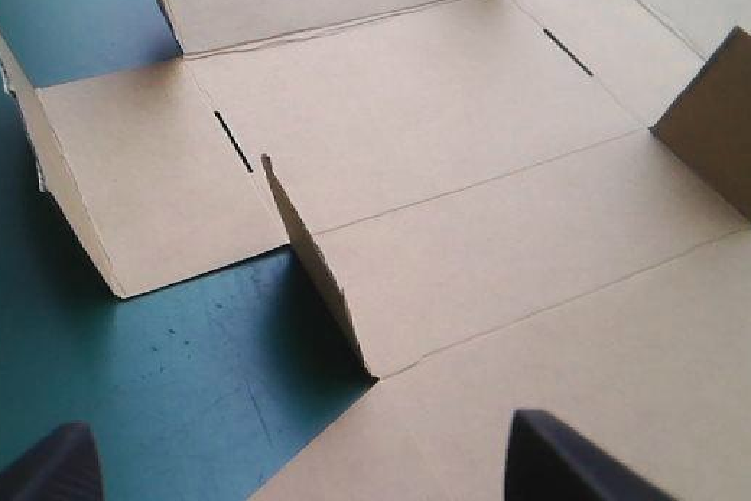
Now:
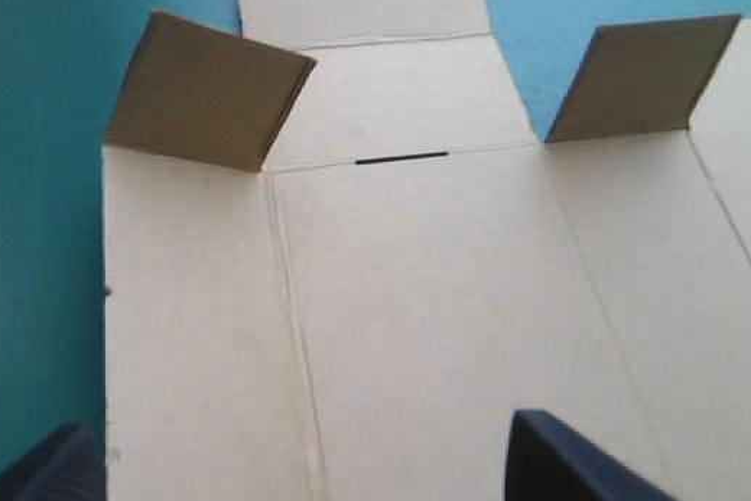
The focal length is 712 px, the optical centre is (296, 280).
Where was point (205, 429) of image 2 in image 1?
out of view
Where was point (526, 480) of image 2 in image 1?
on the gripper
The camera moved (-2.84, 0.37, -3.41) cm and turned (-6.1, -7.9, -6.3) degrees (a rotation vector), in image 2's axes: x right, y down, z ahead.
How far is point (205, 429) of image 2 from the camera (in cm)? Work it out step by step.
Same point in image 1: out of view, so can't triangulate
Depth by eye: about 35.6 cm
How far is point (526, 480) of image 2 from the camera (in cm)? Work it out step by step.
Same point in image 1: it moves with the camera, so can't triangulate
Depth by eye: about 10.9 cm
